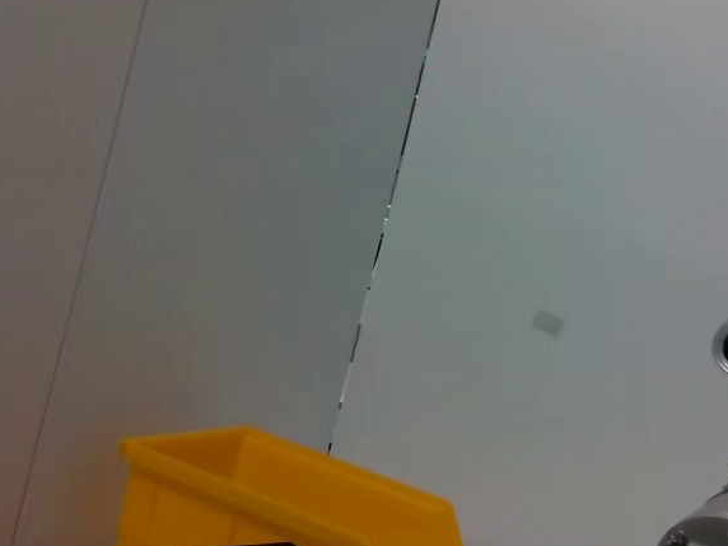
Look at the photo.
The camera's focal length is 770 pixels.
Query: Are the camera and the point at x=89, y=71 separated by more than 0.22 m? (Y/N)
Result: Y.
Query: How far is it from the point at x=246, y=386 over to the point at x=80, y=469? Roughly is fine.
Result: About 0.18 m.
Query: How much is the distance from the point at x=526, y=26 to the point at x=639, y=479? Roughly is fine.
Result: About 0.48 m.
Query: Not the pixel distance, the real one: how far is the point at x=89, y=71 from the point at x=539, y=502? Roughly is fine.
Result: About 0.59 m.
Query: Estimate depth: the point at x=402, y=285. Roughly is fine.
Result: About 0.84 m.
Query: How far away from the viewer does the point at x=639, y=479 sit? Roughly is fine.
Result: About 0.76 m.
Query: i need the depth for the point at x=246, y=386
Roughly is fine.
Result: About 0.68 m.
Query: Depth estimate for the point at x=539, y=502, please. Roughly is fine.
Result: About 0.79 m.
